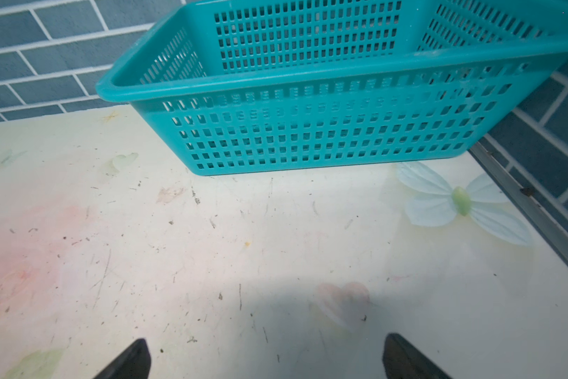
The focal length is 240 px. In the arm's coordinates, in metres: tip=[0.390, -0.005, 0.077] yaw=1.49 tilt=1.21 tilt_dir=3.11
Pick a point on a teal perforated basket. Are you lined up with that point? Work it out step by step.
Teal perforated basket: pixel (322, 138)
Spot straight below the gripper: (274, 377)
Offset right in the image ≈ 0.051 m
Offset up in the image ≈ 0.157 m
Image right, in the arm's axes = (cos(yaw), sin(yaw)) = (cos(1.49), sin(1.49)) = (0.081, 0.997)
Image up, in the arm's axes = (-sin(yaw), cos(yaw)) = (-0.997, 0.081)
Move = offset right · image right + offset up · image up = 0.051 · (0.081, 0.997) + 0.157 · (-0.997, 0.081) = (-0.152, 0.064) m
Goal = tip + move = (0.390, -0.005) + (-0.152, 0.064) = (0.238, 0.059) m
Length of the move = √((-0.152)² + 0.064²) = 0.165 m
Lined up (within 0.02 m)? 0.165 ≥ 0.02, so no
